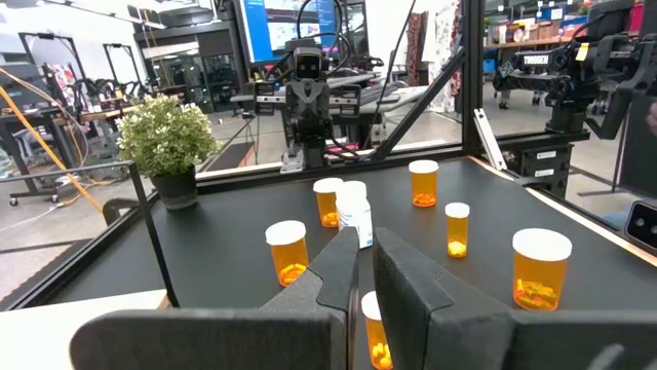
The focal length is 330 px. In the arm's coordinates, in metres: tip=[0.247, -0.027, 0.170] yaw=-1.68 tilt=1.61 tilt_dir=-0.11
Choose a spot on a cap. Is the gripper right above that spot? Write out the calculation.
Cap: pixel (285, 231)
Where the gripper would land: below the image
Gap right in the image ≈ -0.078 m
Gap up in the image ≈ 0.251 m
Image right, in the arm's axes = (cos(yaw), sin(yaw)) = (cos(-1.68), sin(-1.68)) = (-0.109, -0.994)
Image up, in the arm's axes = (-sin(yaw), cos(yaw)) = (0.994, -0.109)
Move = gap right × image right + gap up × image up = -0.078 × (-0.109, -0.994) + 0.251 × (0.994, -0.109) = (0.258, 0.050) m
New position = tip + move = (0.247, -0.027) + (0.258, 0.050) = (0.505, 0.023) m
Length of the move = √(0.258² + 0.050²) = 0.263 m
Lined up (within 0.02 m)? 0.263 ≥ 0.02, so no
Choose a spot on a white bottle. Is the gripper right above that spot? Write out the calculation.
White bottle: pixel (352, 205)
Where the gripper would land: below the image
Gap right in the image ≈ 0.003 m
Gap up in the image ≈ 0.305 m
Image right, in the arm's axes = (cos(yaw), sin(yaw)) = (cos(-1.68), sin(-1.68)) = (-0.109, -0.994)
Image up, in the arm's axes = (-sin(yaw), cos(yaw)) = (0.994, -0.109)
Move = gap right × image right + gap up × image up = 0.003 × (-0.109, -0.994) + 0.305 × (0.994, -0.109) = (0.303, -0.036) m
New position = tip + move = (0.247, -0.027) + (0.303, -0.036) = (0.550, -0.063) m
Length of the move = √(0.303² + (-0.036)²) = 0.305 m
Lined up (within 0.02 m)? 0.305 ≥ 0.02, so no
